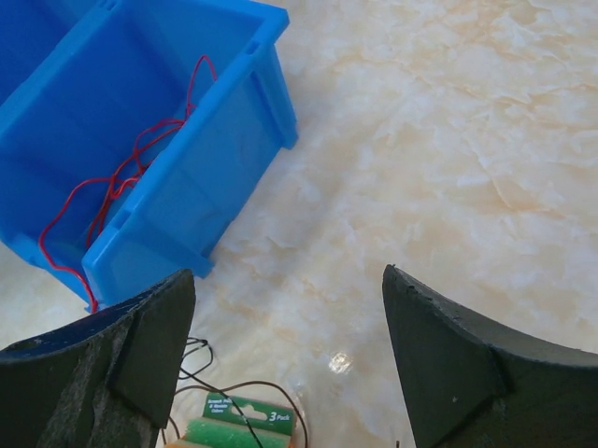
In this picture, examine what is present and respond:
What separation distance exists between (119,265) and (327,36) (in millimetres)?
305

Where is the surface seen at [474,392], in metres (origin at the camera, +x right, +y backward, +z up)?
(0.036, -0.075, -0.034)

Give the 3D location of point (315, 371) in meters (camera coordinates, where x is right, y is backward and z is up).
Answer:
(0.012, -0.260, -0.103)

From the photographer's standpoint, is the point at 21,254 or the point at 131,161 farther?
the point at 131,161

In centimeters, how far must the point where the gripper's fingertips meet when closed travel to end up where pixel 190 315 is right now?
4.2

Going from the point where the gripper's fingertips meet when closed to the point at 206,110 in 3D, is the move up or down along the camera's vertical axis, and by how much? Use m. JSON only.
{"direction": "up", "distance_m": 0.091}

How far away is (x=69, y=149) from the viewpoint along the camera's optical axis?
29.9 cm

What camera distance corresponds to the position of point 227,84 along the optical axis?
0.747 feet

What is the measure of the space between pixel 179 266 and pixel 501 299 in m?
0.229

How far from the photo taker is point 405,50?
13.74 inches

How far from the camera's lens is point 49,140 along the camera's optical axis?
283 millimetres

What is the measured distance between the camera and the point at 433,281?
266 mm

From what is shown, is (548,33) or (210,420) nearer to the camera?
(210,420)

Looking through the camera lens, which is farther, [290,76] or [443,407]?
[290,76]

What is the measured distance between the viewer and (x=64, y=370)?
0.206 ft

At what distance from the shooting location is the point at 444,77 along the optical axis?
32.9 cm

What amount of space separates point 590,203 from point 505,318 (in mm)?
108

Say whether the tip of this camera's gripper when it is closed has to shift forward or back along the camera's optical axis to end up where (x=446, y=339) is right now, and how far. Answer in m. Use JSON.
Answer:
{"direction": "back", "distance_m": 0.060}

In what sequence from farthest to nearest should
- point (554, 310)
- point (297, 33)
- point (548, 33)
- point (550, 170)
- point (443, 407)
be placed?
point (297, 33), point (548, 33), point (550, 170), point (554, 310), point (443, 407)

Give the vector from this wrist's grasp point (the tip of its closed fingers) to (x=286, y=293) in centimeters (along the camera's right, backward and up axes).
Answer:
(-0.6, -13.7, -3.2)

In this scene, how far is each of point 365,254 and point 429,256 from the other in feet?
0.154

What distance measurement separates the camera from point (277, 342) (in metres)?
0.273

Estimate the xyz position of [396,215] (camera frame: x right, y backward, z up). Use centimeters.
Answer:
(7.8, -29.1, 0.9)

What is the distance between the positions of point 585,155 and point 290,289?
24.9 cm

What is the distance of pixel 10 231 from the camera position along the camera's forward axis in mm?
286

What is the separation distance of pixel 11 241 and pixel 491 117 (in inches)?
15.94

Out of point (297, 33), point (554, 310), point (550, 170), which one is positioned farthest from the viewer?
point (297, 33)
